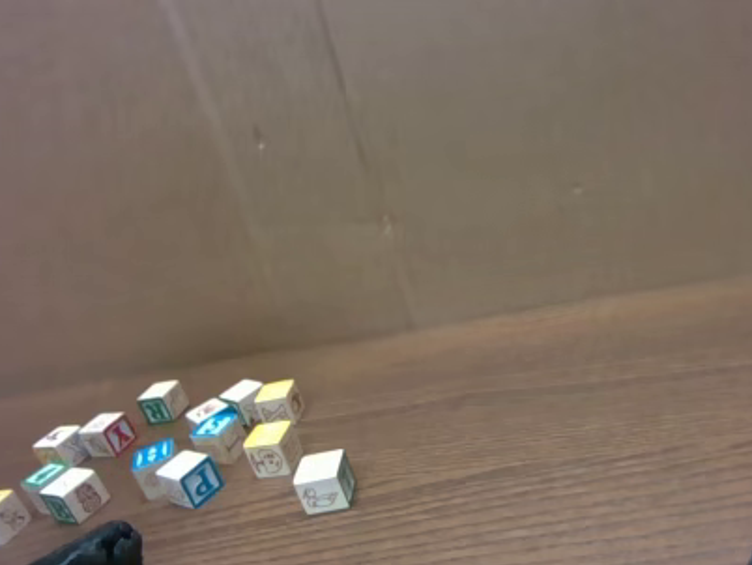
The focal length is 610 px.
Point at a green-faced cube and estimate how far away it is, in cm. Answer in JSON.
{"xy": [163, 399], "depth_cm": 58.3}
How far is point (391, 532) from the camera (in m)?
0.38
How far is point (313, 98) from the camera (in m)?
0.57
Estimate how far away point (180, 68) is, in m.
0.57
